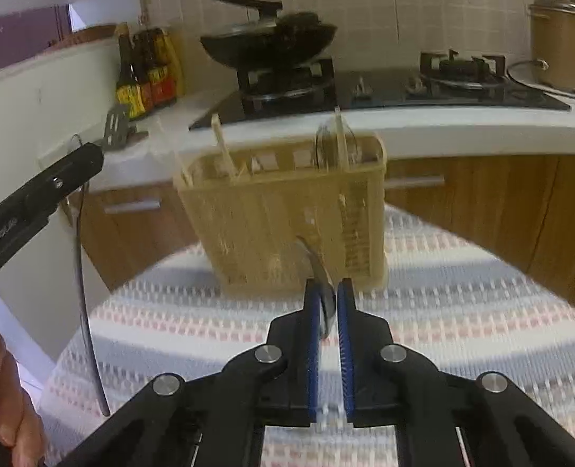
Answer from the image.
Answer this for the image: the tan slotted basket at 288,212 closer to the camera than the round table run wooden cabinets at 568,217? Yep
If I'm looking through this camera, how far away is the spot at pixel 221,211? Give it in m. 0.284 metres
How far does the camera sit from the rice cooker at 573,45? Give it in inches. 17.3 inches
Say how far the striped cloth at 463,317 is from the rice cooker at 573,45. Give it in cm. 74.1 centimetres
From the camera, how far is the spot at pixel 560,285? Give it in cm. 57.1 centimetres
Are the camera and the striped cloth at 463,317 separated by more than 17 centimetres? Yep
